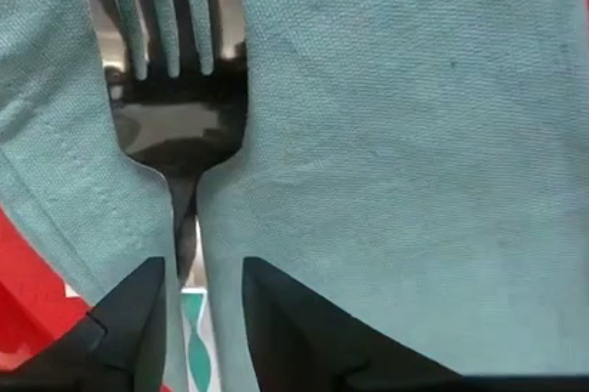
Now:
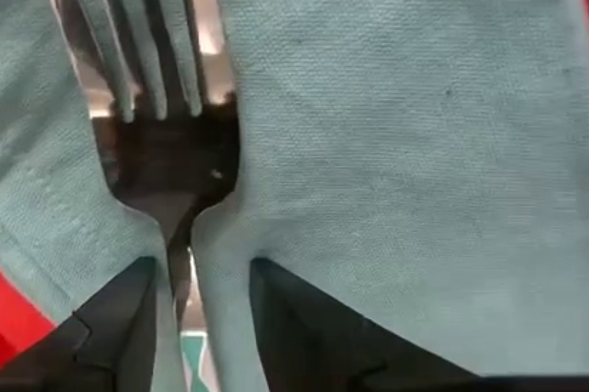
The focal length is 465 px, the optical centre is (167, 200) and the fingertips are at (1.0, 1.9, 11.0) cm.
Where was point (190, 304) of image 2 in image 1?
[192, 264]
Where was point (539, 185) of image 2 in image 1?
[530, 157]
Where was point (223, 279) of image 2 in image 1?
[226, 243]
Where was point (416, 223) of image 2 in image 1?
[415, 191]
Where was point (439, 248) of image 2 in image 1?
[435, 215]
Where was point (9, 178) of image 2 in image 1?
[28, 130]
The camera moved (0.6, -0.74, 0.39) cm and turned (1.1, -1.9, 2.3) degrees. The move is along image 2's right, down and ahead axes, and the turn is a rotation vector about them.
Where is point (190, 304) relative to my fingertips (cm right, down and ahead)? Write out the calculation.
Same point in image 1: (192, 264)
Lens distortion: small
With the camera's turn undone = (192, 264) rotated by (-1.1, 1.9, -2.3) degrees = (210, 272)
Parallax in y = 272 - 304 = -32 px
Pixels from centre = 272 - 200 = 72 px
Depth = (focal length * move down - pixels from centre * move ahead) / parallax = (465 * (-0.74) - 72 * 0.39) / (-32) = (-344.1 - 28.08) / (-32) = -372.18 / (-32) = 11.6 cm
Right of the camera = (x - centre x) * depth / focal length = (190 - 167) * 11.6 / 465 = 0.6 cm
Down from the camera = (y - centre y) * depth / focal length = (304 - 200) * 11.6 / 465 = 2.6 cm
From the fingertips = (right, down, depth) - fingertips = (0.6, 2.6, 11.6) - (1.0, 1.9, 11.0) = (-0.4, 0.7, 0.6) cm
Would the fingertips close on that exact spot? yes
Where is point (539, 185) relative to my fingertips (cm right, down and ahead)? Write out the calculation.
Same point in image 1: (530, 157)
Lens distortion: small
With the camera's turn undone = (530, 157) rotated by (-1.1, 1.9, -2.3) degrees = (553, 150)
Parallax in y = 150 - 185 = -35 px
Pixels from centre = 150 - 200 = -50 px
Depth = (focal length * move down - pixels from centre * move ahead) / parallax = (465 * (-0.74) - (-50) * 0.39) / (-35) = (-344.1 - (-19.5)) / (-35) = -324.6 / (-35) = 9.3 cm
Right of the camera = (x - centre x) * depth / focal length = (539 - 167) * 9.3 / 465 = 7.4 cm
Down from the camera = (y - centre y) * depth / focal length = (185 - 200) * 9.3 / 465 = -0.3 cm
From the fingertips = (right, down, depth) - fingertips = (7.4, -0.3, 9.3) - (1.0, 1.9, 11.0) = (6.4, -2.2, -1.7) cm
Would the fingertips close on that exact spot? no
